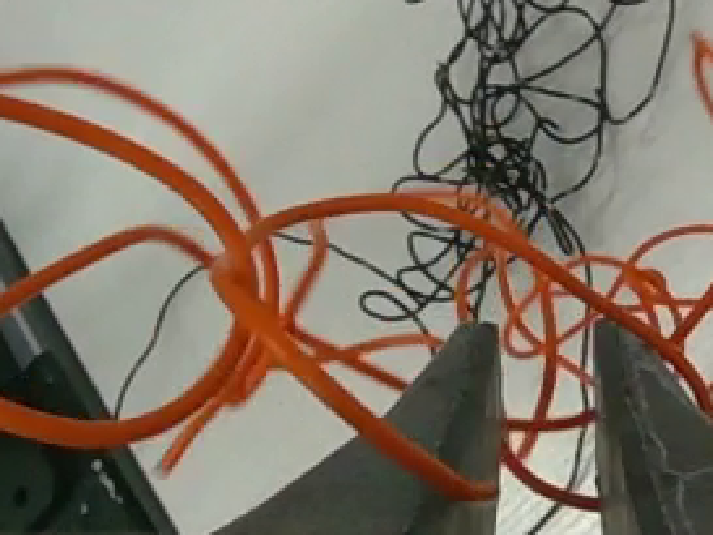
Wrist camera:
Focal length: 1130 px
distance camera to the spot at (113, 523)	383 mm
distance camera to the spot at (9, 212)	442 mm
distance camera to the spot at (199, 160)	397 mm
